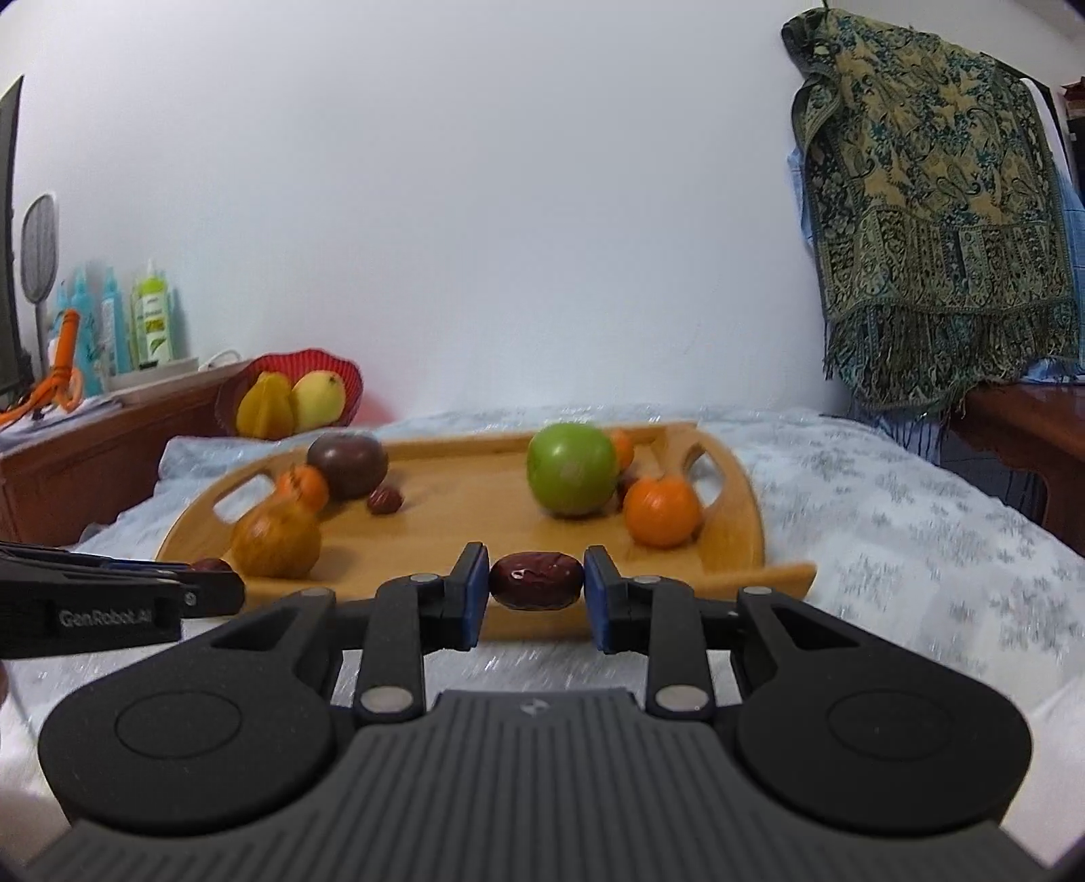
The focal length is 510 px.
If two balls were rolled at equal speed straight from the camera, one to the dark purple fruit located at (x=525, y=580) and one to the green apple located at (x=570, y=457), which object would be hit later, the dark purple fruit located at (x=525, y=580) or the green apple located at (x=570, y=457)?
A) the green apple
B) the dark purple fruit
A
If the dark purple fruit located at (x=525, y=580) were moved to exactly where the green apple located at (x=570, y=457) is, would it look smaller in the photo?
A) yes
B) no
A
